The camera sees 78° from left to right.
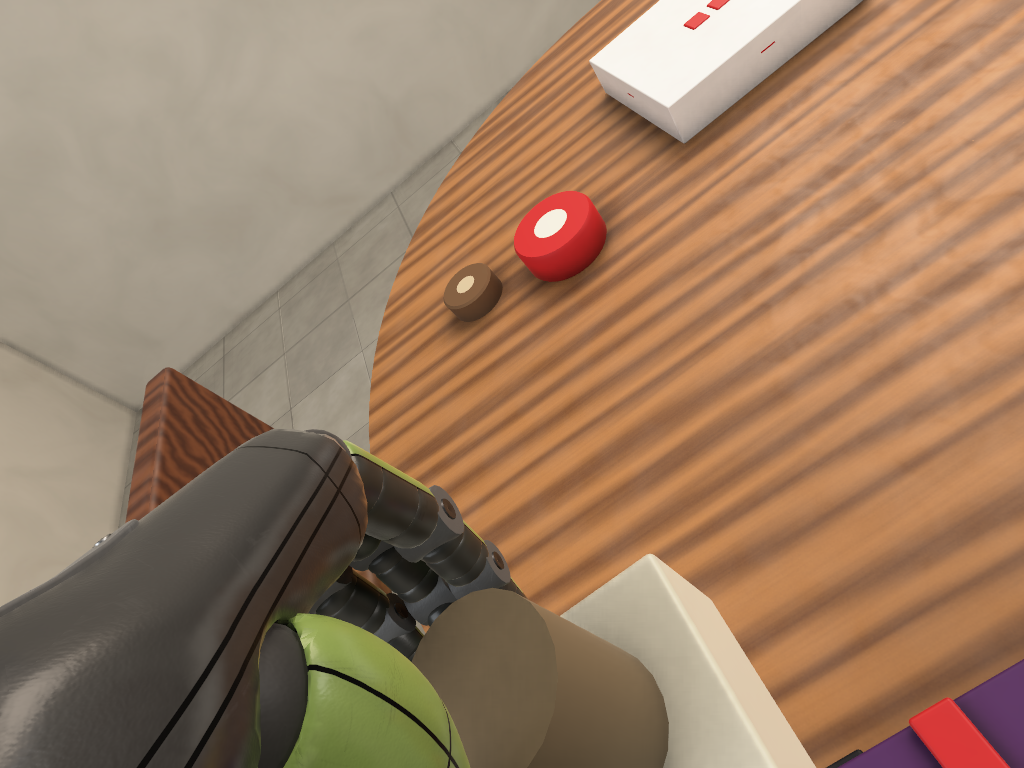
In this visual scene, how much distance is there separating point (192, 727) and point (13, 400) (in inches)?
134.84

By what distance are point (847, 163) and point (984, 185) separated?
5.20 inches

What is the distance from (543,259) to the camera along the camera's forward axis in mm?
787

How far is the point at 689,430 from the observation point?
60.1 centimetres

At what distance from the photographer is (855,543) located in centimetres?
47.4

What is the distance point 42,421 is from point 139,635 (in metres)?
3.414

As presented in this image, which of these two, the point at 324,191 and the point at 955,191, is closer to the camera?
the point at 955,191

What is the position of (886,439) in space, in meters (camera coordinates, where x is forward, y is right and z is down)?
(0.501, 0.296, 0.044)

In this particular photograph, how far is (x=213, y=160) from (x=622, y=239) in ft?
8.253

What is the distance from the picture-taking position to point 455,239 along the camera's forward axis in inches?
39.97

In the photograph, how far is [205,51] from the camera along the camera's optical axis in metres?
2.471

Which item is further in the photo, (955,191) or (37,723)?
(955,191)

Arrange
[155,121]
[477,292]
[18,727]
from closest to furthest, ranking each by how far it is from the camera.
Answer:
[18,727] < [477,292] < [155,121]

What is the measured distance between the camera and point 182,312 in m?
3.092

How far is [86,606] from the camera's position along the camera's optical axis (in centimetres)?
7.5

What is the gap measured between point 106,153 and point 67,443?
1283 mm

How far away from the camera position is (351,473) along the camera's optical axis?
0.132 metres

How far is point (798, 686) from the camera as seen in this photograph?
1.465ft

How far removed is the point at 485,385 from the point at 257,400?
85.76 inches

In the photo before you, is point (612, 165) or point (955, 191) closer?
point (955, 191)

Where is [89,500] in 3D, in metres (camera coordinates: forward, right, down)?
(2.747, -1.834, 0.506)

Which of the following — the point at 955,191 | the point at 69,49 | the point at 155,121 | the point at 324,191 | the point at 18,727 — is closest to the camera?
the point at 18,727

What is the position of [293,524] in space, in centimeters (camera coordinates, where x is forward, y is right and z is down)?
(10.6, -3.7, 2.4)
